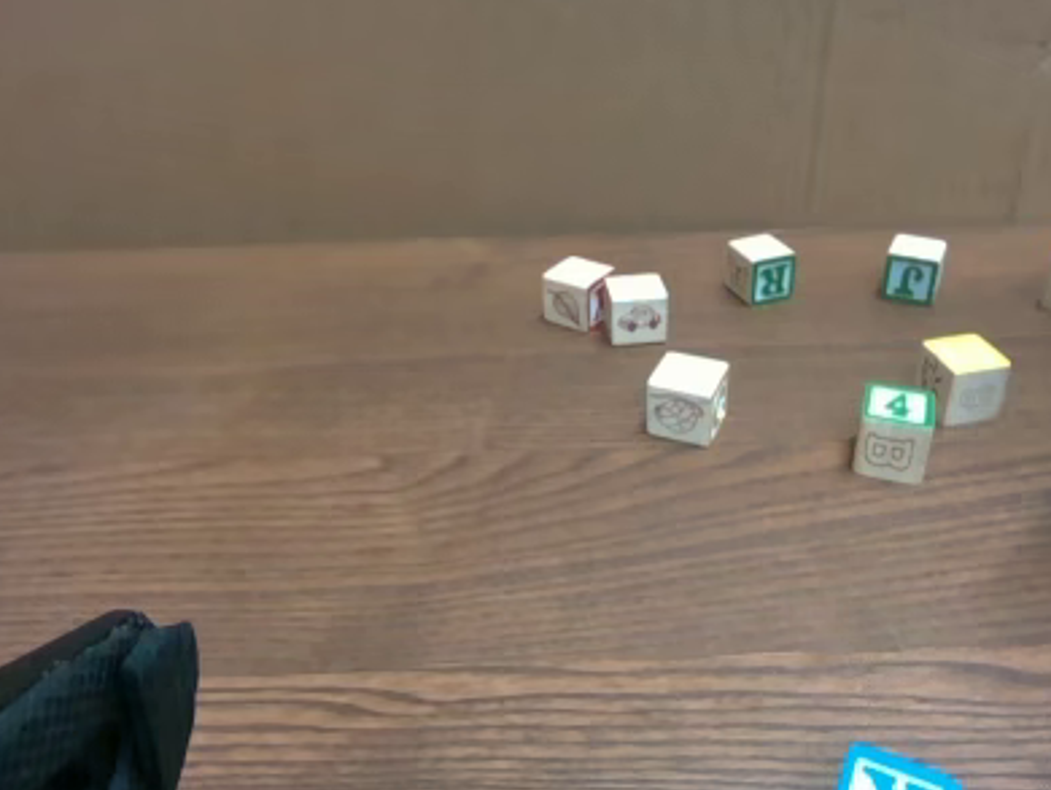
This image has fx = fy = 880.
Scanning the photo bottom row first and moving up, which gets encountered earlier, the pale cream cube at (x=688, y=378) or the teal-faced cube at (x=917, y=254)?
(A) the pale cream cube
(B) the teal-faced cube
(A) the pale cream cube
Which way should the camera pan to push the teal-faced cube at (x=917, y=254) out of the frame as quickly as possible: right or left?
(A) right
(B) left
(B) left
If the arm picks up objects in order from the left of the image to the right, which does it grab first, the pale cream cube at (x=688, y=378) or the teal-faced cube at (x=917, y=254)?
(A) the teal-faced cube
(B) the pale cream cube
(B) the pale cream cube
Hit the pale cream cube at (x=688, y=378) sideways toward the farthest side edge of the frame. Which way is that, left or right?
(A) left
(B) right
(A) left
To drag a selection box from the center of the teal-faced cube at (x=917, y=254) to the center of the pale cream cube at (x=688, y=378) in top-origin pixel coordinates, would the y displacement be negative or positive?
(A) positive
(B) negative
(A) positive
